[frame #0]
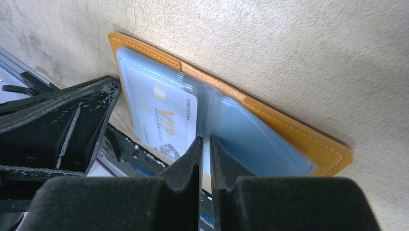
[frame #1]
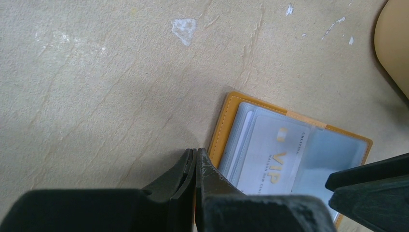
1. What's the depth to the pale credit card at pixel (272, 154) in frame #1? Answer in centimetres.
Its depth is about 15.8 centimeters.
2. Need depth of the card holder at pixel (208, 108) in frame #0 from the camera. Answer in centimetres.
Close to 12.1 centimeters.
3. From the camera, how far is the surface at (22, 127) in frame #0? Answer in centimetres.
Roughly 13.8 centimeters.
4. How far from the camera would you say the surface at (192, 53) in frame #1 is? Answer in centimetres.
I'd estimate 14.0 centimeters.
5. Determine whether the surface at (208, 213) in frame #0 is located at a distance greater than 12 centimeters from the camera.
yes
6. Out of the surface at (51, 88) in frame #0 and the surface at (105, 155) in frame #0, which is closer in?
The surface at (51, 88) in frame #0 is the nearer one.
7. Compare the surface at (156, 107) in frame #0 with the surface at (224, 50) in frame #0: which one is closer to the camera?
The surface at (224, 50) in frame #0, I think.
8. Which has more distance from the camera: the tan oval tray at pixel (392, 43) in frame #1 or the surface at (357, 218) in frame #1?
Looks like the tan oval tray at pixel (392, 43) in frame #1.
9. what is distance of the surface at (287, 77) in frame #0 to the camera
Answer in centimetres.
9.4 centimeters or so.
